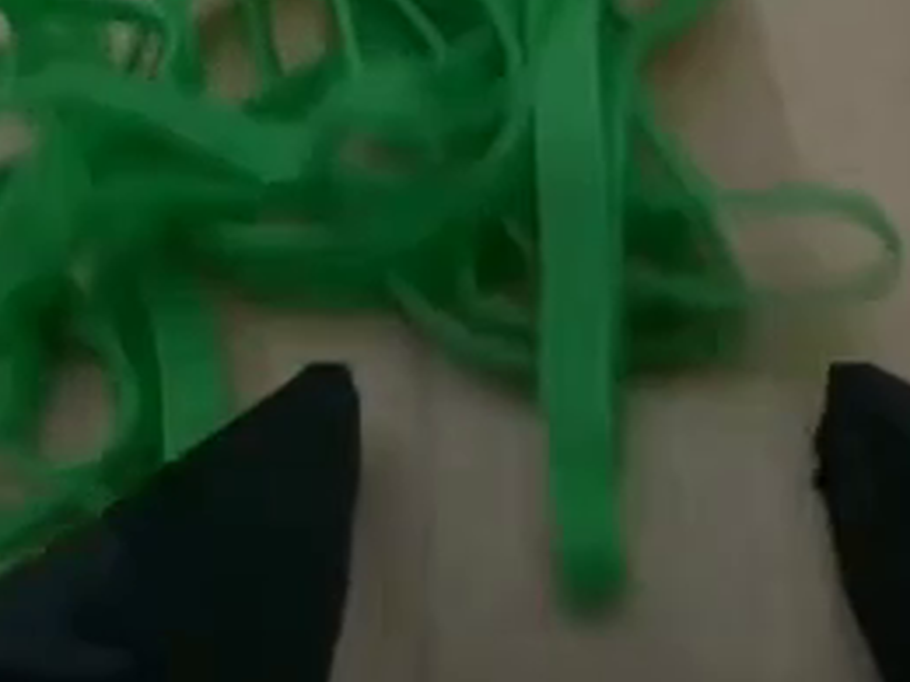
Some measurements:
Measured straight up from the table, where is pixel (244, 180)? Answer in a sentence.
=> Measured up from the table, pixel (244, 180) is at 1.8 centimeters.
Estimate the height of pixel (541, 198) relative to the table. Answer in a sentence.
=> Relative to the table, the height of pixel (541, 198) is 1.7 centimeters.
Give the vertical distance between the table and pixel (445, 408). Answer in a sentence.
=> Relative to the table, the height of pixel (445, 408) is 0.0 centimeters.
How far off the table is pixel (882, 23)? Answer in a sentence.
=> Pixel (882, 23) is 0.0 centimeters above the table.
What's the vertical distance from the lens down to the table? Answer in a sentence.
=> The lens's height over the table is 10.8 centimeters.
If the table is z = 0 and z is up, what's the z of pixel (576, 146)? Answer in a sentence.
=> Relative to the table, the height of pixel (576, 146) is 1.8 centimeters.
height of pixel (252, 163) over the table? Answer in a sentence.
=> Pixel (252, 163) is 2.0 centimeters above the table.
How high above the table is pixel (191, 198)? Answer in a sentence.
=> Measured up from the table, pixel (191, 198) is at 1.7 centimeters.
